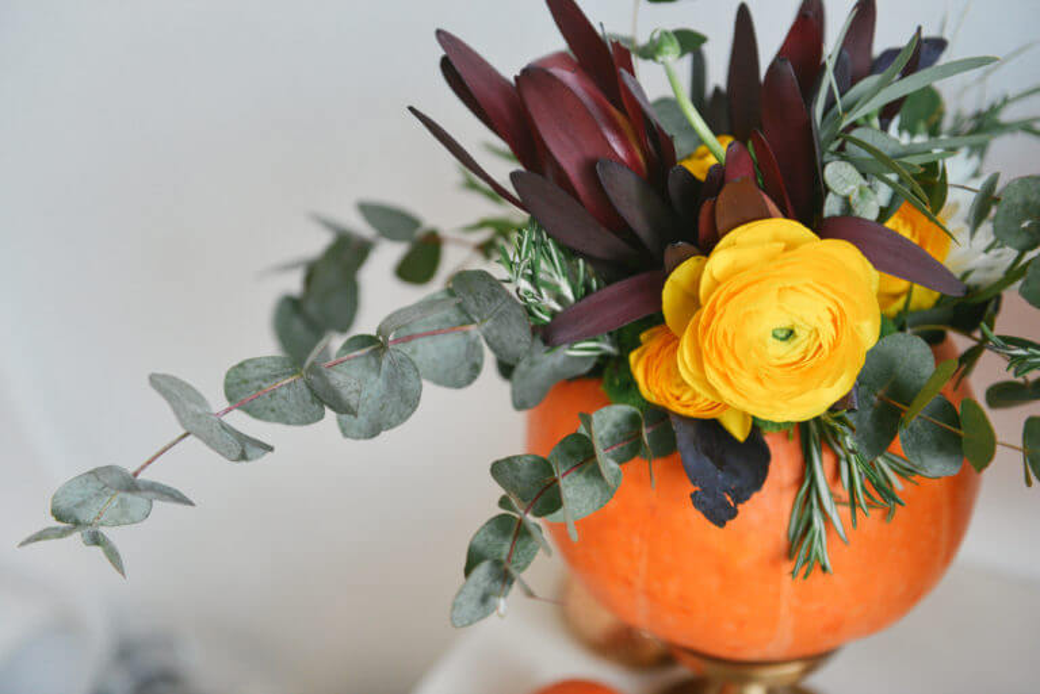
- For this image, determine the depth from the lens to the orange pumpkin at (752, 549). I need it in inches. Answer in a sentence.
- Along the camera's viewing axis, the orange pumpkin at (752, 549) is 15.2 in out.
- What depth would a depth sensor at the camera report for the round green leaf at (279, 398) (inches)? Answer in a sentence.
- The round green leaf at (279, 398) sits 13.1 in from the camera.
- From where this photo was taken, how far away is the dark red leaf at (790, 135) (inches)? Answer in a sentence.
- The distance from the camera to the dark red leaf at (790, 135) is 13.3 in.
